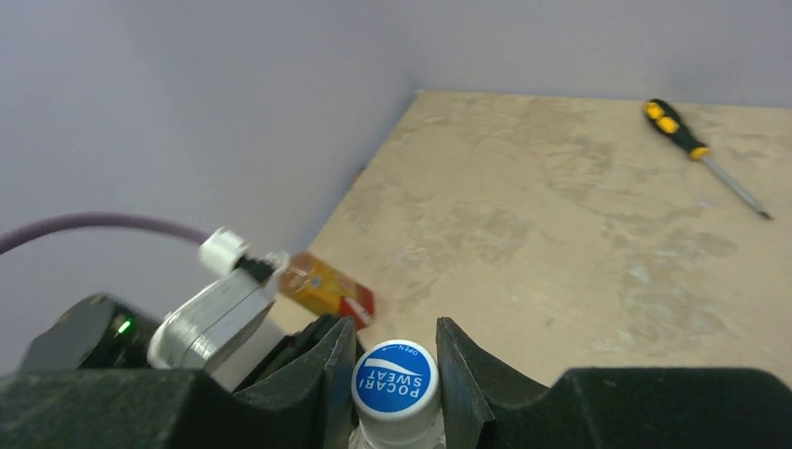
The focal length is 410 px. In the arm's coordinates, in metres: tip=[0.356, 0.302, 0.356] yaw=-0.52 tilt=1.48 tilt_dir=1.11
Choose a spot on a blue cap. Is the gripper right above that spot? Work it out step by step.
Blue cap: at (395, 379)
Spot straight below the gripper: below the picture
Error right in the picture: about 0.012 m
Error up in the picture: about -0.028 m (measured in the arm's xy plane; from this camera angle, the point appears above the landing spot)
Picture right, in the arm's axes = (cos(yaw), sin(yaw)) = (cos(-0.52), sin(-0.52)) = (0.868, -0.497)
Picture up, in the arm's axes = (-sin(yaw), cos(yaw)) = (0.497, 0.868)
Move = error right * picture right + error up * picture up = 0.012 * (0.868, -0.497) + (-0.028) * (0.497, 0.868) = (-0.003, -0.030) m
Goal = tip + move = (0.356, 0.302) + (-0.003, -0.030) = (0.353, 0.272) m
Distance to move = sqrt((-0.003)^2 + (-0.030)^2) = 0.030 m
Lined up (within 0.02 m)? 0.030 >= 0.02, so no
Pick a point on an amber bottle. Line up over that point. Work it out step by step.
Amber bottle: at (327, 290)
Spot straight below the gripper: below the picture
Error right in the picture: about -0.251 m
Error up in the picture: about 0.229 m
Picture right, in the arm's axes = (cos(yaw), sin(yaw)) = (cos(-0.52), sin(-0.52)) = (0.868, -0.497)
Picture up, in the arm's axes = (-sin(yaw), cos(yaw)) = (0.497, 0.868)
Move = error right * picture right + error up * picture up = -0.251 * (0.868, -0.497) + 0.229 * (0.497, 0.868) = (-0.104, 0.324) m
Goal = tip + move = (0.356, 0.302) + (-0.104, 0.324) = (0.252, 0.626) m
Distance to move = sqrt((-0.104)^2 + 0.324^2) = 0.340 m
Lined up already (within 0.02 m)? 0.340 >= 0.02, so no
